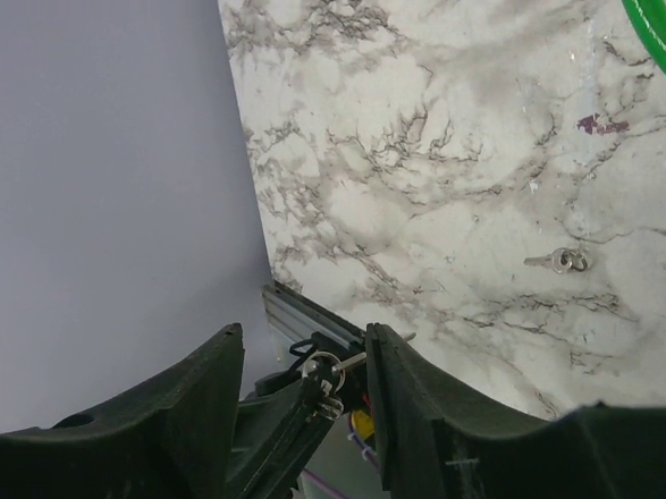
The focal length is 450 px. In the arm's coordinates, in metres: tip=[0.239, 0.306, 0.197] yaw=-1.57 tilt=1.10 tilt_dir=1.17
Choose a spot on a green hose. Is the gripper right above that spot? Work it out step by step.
Green hose: at (659, 33)
Going straight down, the gripper lands at: (626, 224)
Gap right in the image ≈ 0.000 m
Gap up in the image ≈ 0.086 m
Image right, in the arm's axes = (cos(yaw), sin(yaw)) = (cos(-1.57), sin(-1.57)) = (0.001, -1.000)
Image up, in the arm's axes = (-sin(yaw), cos(yaw)) = (1.000, 0.001)
Move = gap right × image right + gap up × image up = 0.000 × (0.001, -1.000) + 0.086 × (1.000, 0.001) = (0.086, 0.000) m
Target = tip + move = (0.239, 0.306) + (0.086, 0.000) = (0.325, 0.306) m
Distance to move = √(0.086² + 0.000²) = 0.086 m
Lined up (within 0.02 m)? 0.086 ≥ 0.02, so no
